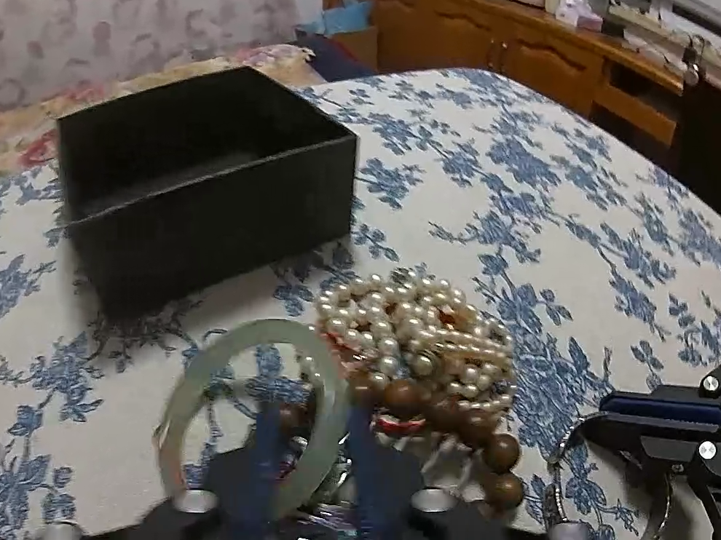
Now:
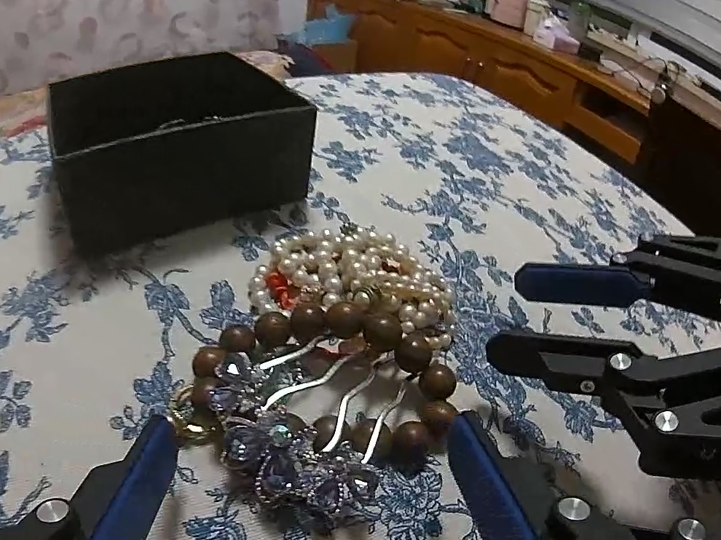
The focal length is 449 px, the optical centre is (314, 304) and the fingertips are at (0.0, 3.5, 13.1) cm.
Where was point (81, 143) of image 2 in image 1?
[100, 190]
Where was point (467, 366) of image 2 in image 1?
[530, 425]
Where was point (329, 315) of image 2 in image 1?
[387, 395]
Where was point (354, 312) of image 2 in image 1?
[414, 392]
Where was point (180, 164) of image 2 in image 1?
[212, 214]
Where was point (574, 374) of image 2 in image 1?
[668, 459]
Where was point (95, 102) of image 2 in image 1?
[110, 138]
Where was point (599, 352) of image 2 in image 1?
[688, 437]
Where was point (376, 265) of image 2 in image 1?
[434, 320]
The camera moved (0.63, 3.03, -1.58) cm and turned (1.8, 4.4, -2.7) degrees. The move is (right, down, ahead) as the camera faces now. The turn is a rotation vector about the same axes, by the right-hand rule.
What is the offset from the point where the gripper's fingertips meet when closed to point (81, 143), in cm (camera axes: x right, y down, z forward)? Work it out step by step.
In image 1: (100, 190)
Lens distortion: too large to triangulate
Depth by eye ≈ 25.5 cm
Right of the camera ≈ -15.4 cm
Down from the camera ≈ -10.7 cm
From the fingertips = (right, down, depth) - fingertips = (-15.4, -10.7, 25.5) - (0.0, 3.5, 13.1) = (-15.4, -14.2, 12.4) cm
Would the fingertips close on that exact spot? no
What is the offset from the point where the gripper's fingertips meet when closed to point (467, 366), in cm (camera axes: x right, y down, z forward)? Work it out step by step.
In image 1: (530, 425)
Lens distortion: too large to triangulate
Depth by eye ≈ 17.5 cm
Right of the camera ≈ 6.3 cm
Down from the camera ≈ 2.5 cm
From the fingertips = (right, down, depth) - fingertips = (6.3, 2.5, 17.5) - (0.0, 3.5, 13.1) = (6.3, -1.0, 4.4) cm
Would the fingertips close on that exact spot? no
